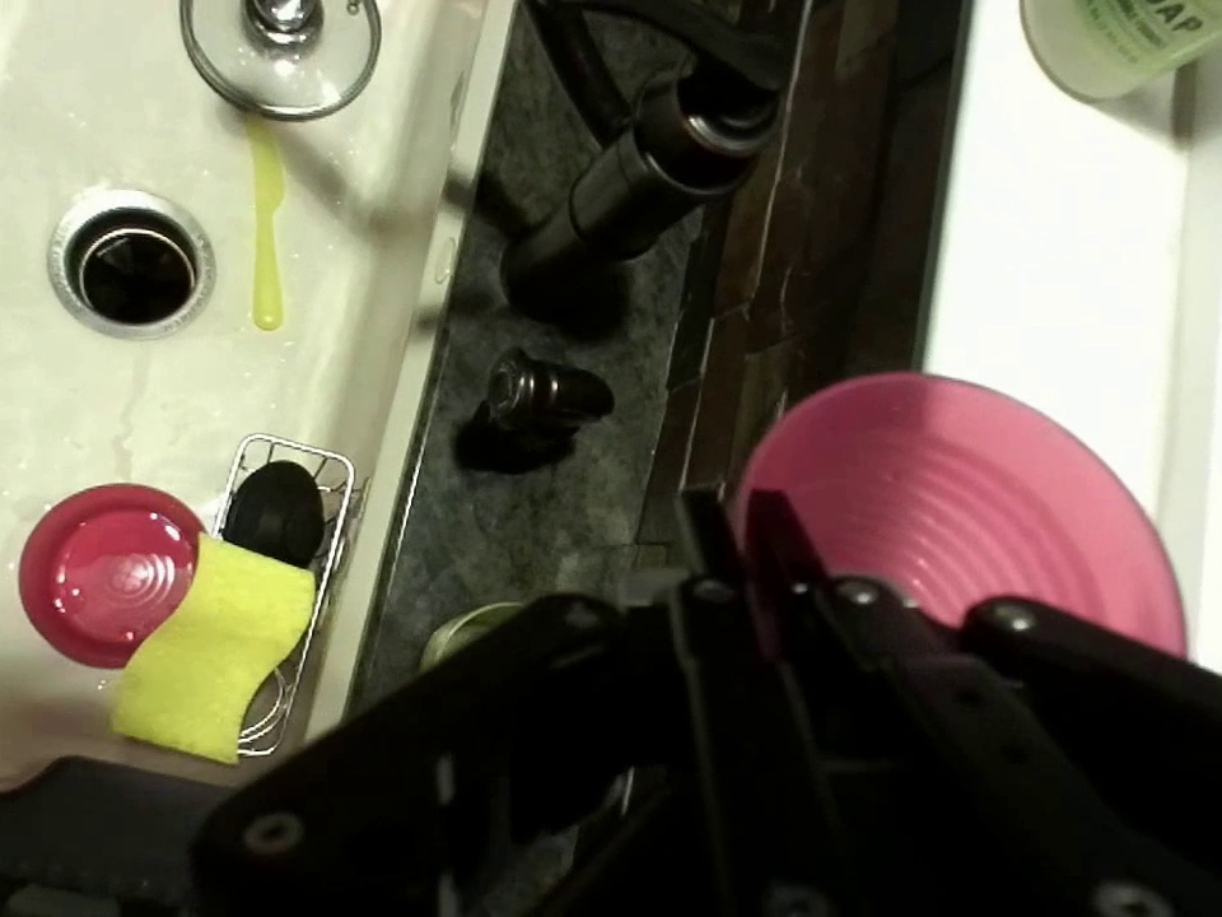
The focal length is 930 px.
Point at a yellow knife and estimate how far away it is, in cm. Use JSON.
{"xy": [267, 242], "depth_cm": 72.7}
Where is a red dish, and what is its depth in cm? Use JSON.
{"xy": [111, 573], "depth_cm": 64.6}
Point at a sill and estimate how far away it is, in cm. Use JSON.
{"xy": [1060, 256], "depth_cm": 32.9}
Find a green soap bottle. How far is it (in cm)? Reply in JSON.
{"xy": [1123, 40], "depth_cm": 31.1}
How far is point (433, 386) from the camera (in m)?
0.542
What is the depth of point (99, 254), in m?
0.692
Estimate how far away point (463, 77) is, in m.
0.649
